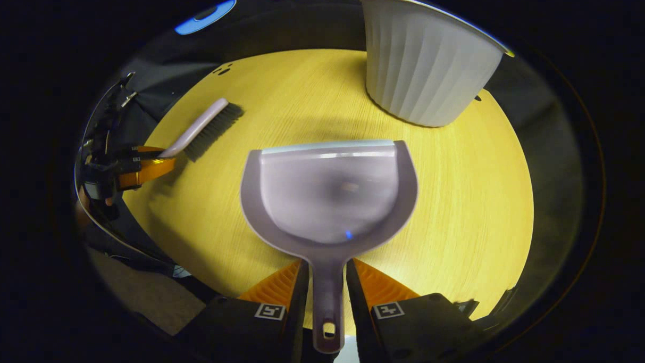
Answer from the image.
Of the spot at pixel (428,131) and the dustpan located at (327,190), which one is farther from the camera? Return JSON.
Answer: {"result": "spot at pixel (428,131)"}
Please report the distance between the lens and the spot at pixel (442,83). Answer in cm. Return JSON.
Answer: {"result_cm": 12.9}
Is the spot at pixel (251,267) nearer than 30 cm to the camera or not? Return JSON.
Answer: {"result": true}
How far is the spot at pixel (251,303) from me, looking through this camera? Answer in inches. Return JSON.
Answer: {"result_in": 2.5}
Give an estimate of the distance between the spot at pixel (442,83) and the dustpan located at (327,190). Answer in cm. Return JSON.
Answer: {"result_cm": 20.3}
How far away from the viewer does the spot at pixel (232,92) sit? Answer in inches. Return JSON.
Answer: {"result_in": 13.3}
